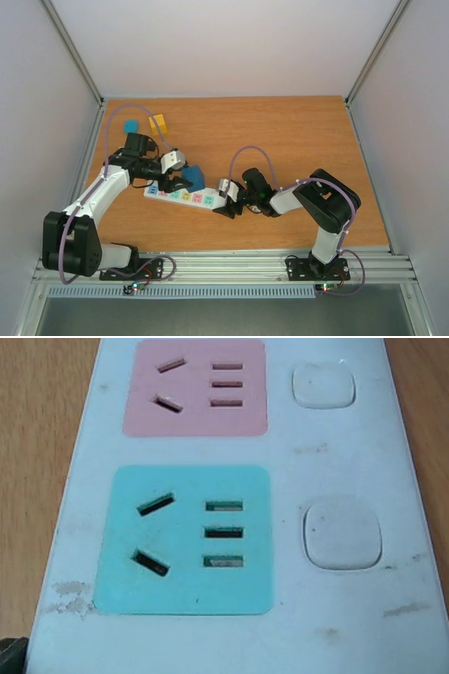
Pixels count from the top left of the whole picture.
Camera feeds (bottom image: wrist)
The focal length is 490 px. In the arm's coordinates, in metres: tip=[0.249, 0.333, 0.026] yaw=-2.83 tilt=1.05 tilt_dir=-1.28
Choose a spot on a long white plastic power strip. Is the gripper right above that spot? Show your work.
Long white plastic power strip: at (336, 448)
Where the gripper would land: (237, 665)
Error right in the picture ≈ 0.022 m
Error up in the picture ≈ 0.046 m
Picture right, in the arm's axes = (cos(yaw), sin(yaw)) = (cos(-2.83), sin(-2.83)) = (-0.952, -0.307)
Picture up, in the arm's axes = (-sin(yaw), cos(yaw)) = (0.307, -0.952)
Move = error right × picture right + error up × picture up = 0.022 × (-0.952, -0.307) + 0.046 × (0.307, -0.952) = (-0.007, -0.051) m
Target = tip + move = (0.249, 0.333) + (-0.007, -0.051) = (0.242, 0.282) m
Distance to move = √((-0.007)² + (-0.051)²) = 0.051 m
Lined up (within 0.02 m)? 0.051 ≥ 0.02, so no
